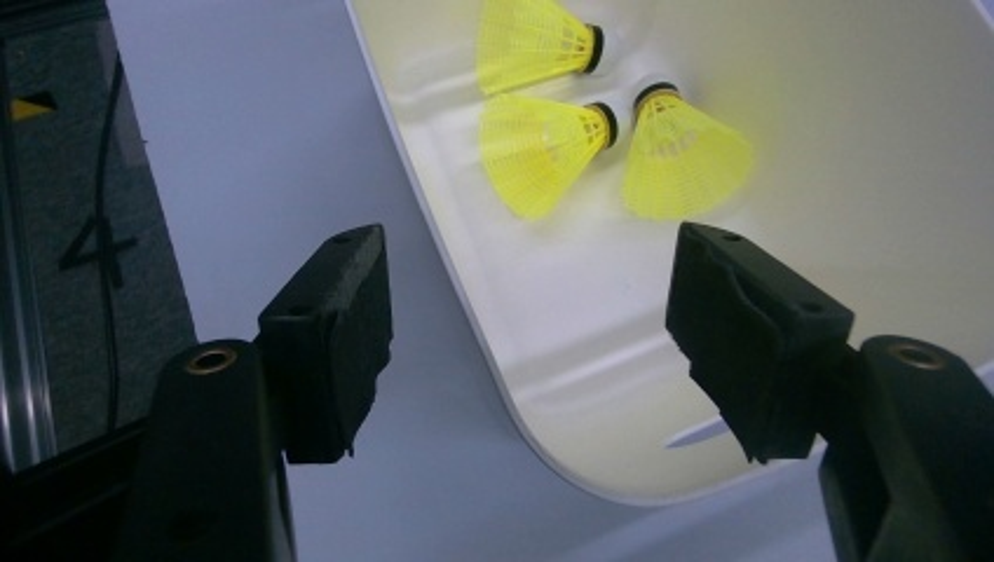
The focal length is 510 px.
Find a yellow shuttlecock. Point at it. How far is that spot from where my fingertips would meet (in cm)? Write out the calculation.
Where the fingertips would meet: pixel (542, 290), depth ≈ 11.2 cm
Yellow shuttlecock: pixel (542, 136), depth ≈ 25.6 cm
Forward = object depth - fingertip depth = 25.6 - 11.2 = 14.4 cm
Right of the fingertips ≈ 1.3 cm
Down from the fingertips ≈ -7.5 cm
Distance = sqrt(forward^2 + right^2 + down^2) = sqrt(14.4^2 + 1.3^2 + (-7.5)^2) = 16.3 cm
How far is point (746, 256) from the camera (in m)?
0.091
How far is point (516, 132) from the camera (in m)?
0.260
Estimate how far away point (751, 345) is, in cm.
8.1
